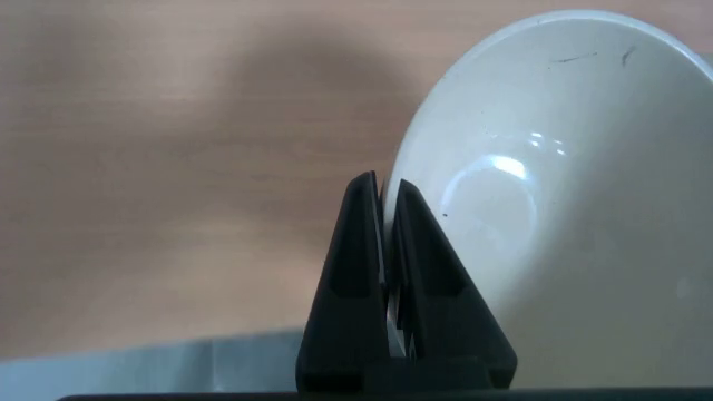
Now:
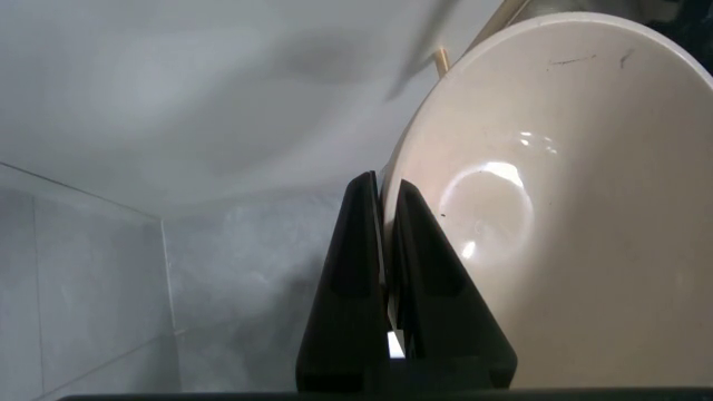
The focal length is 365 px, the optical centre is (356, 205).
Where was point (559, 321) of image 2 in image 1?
out of view
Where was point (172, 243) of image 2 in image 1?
hidden
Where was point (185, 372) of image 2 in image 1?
out of view
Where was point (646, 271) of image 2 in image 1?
out of view
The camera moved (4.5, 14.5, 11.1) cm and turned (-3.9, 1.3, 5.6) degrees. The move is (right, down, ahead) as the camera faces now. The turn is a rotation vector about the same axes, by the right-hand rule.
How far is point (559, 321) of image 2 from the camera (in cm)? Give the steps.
Match in image 1: out of view, so can't triangulate
Depth by eye ≈ 16.8 cm
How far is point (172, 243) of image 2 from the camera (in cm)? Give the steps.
Match in image 1: hidden, so can't triangulate
Depth by eye ≈ 73.6 cm
